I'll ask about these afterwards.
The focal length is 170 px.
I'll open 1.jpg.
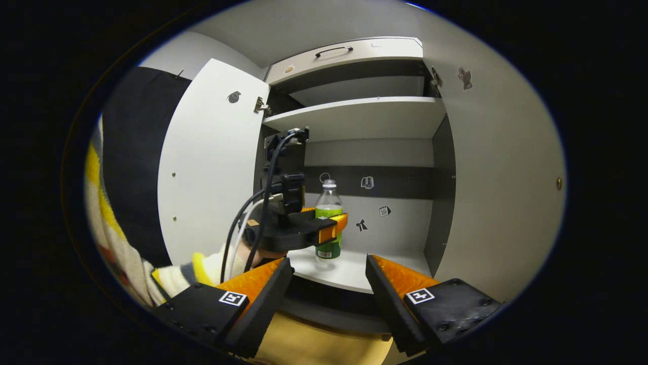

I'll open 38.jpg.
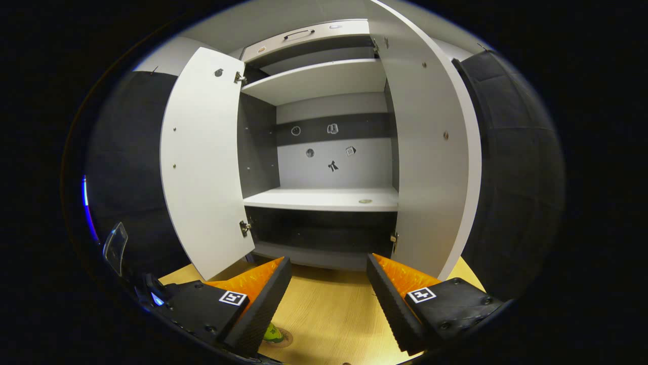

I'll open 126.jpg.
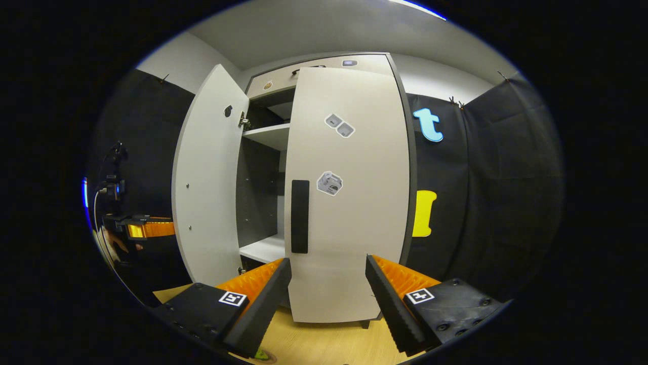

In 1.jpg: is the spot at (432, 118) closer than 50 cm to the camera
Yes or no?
Yes.

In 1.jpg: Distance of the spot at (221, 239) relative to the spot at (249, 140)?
It comes to 29.2 cm.

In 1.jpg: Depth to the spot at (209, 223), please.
28.6 cm.

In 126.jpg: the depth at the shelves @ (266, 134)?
It's roughly 46.9 cm from the lens.

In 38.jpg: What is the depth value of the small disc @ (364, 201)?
It's roughly 40.2 cm from the lens.

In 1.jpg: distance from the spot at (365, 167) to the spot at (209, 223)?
~47.6 cm

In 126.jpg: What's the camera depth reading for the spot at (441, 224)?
Its depth is about 76.1 cm.

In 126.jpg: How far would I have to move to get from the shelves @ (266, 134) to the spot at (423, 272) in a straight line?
I'd say 122.5 cm.

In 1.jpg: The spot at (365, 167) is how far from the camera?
About 50.6 cm.

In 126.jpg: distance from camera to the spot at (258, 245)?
Maybe 51.2 cm.

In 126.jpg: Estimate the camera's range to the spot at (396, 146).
Approximately 30.2 cm.

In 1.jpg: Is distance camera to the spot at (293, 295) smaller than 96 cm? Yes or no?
Yes.

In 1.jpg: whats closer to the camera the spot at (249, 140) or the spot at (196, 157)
The spot at (196, 157) is closer to the camera.

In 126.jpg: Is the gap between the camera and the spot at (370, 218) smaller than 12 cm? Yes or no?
No.

